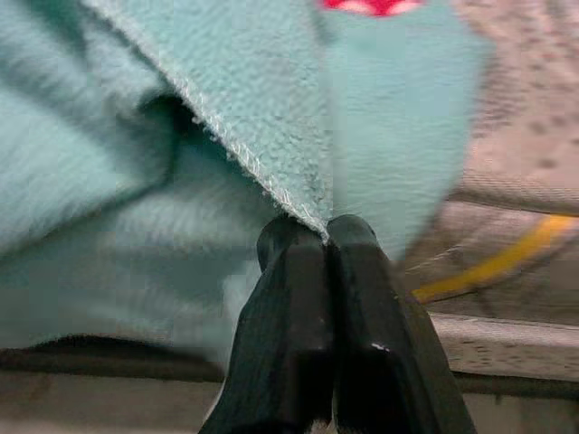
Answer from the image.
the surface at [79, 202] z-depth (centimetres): 9.0
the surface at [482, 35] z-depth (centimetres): 20.3
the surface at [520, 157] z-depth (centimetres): 15.4
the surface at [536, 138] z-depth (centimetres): 16.4
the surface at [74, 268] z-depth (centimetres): 10.9
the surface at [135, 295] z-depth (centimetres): 12.1
